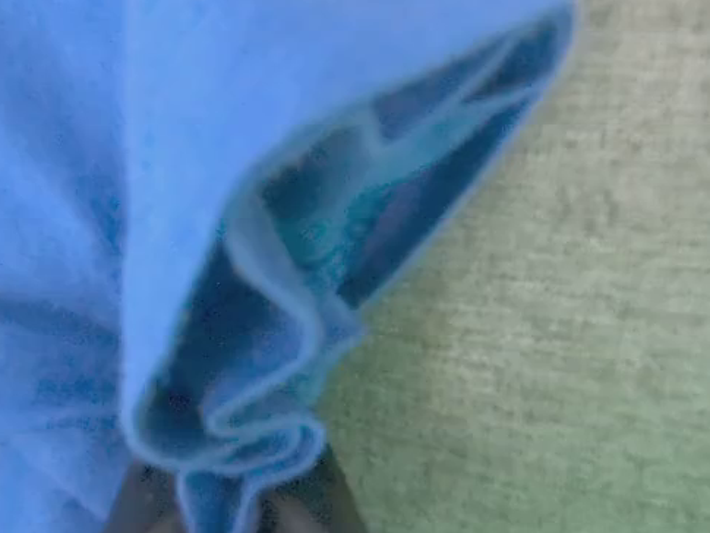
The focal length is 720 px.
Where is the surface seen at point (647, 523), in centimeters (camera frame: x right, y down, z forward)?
(3.3, 2.9, 8.4)

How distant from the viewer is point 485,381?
3.44 inches

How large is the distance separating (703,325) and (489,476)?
0.093 feet

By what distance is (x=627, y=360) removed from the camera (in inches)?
3.30

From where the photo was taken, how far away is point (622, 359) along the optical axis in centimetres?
8.4

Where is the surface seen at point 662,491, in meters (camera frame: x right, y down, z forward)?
(0.034, 0.025, 0.084)

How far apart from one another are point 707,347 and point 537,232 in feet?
0.070

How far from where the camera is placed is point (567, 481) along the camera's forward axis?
8.6 centimetres

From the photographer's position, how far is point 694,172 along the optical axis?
8.1 cm

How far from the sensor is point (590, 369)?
0.085m

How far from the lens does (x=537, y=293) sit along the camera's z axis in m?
0.086

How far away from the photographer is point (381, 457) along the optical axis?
3.59 inches

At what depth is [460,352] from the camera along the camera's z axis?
0.288 feet

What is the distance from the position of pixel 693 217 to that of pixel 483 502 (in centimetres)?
3.9

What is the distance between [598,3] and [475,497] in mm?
56

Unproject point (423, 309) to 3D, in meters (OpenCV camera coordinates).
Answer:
(0.008, 0.005, 0.088)
